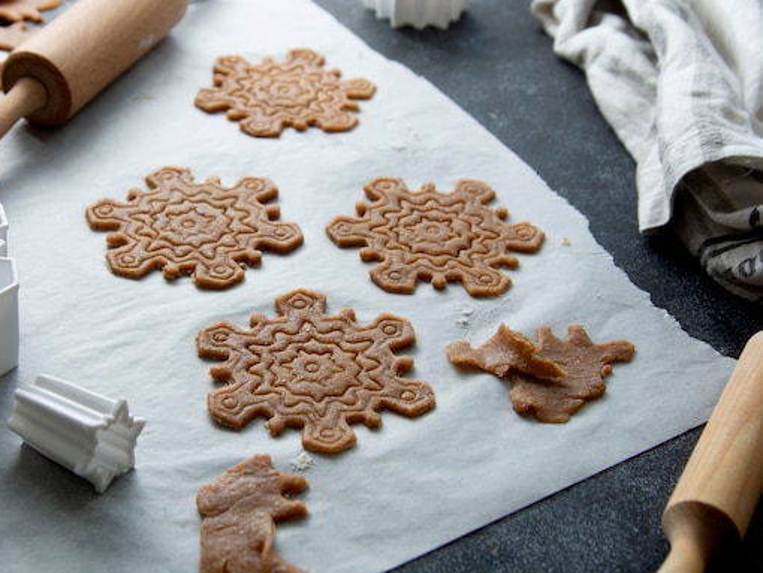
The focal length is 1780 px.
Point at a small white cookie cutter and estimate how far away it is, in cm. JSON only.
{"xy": [77, 428], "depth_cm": 63.7}
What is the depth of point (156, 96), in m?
0.873
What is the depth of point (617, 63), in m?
0.871
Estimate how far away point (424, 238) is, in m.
0.773
